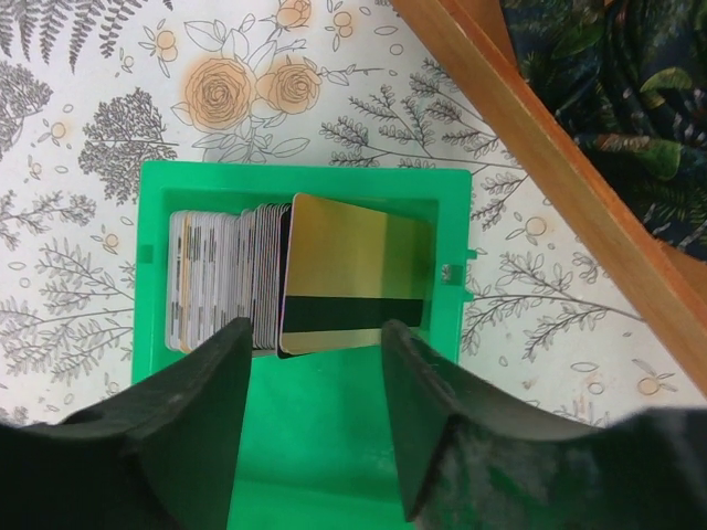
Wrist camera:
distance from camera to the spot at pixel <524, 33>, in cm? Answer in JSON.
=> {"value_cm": 17.1}
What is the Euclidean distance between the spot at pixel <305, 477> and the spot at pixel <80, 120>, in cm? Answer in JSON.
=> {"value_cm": 23.3}
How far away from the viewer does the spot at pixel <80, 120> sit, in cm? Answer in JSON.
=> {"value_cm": 26.0}
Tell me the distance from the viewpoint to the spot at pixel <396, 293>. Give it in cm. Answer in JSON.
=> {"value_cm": 20.6}
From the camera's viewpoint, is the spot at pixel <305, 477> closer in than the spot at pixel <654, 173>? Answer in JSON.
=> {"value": false}
